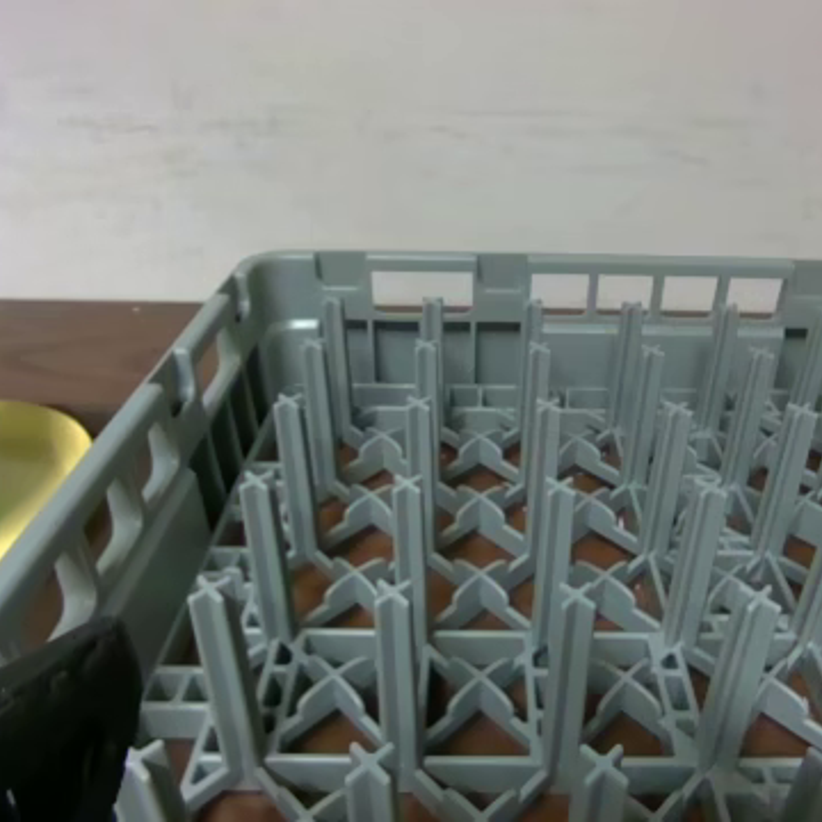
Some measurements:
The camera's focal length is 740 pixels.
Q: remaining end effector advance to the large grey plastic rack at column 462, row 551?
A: Approximately 217 millimetres.
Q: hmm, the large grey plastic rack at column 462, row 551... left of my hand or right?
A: Left, I think.
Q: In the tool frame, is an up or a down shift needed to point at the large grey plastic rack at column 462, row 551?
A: The gripper should go down.
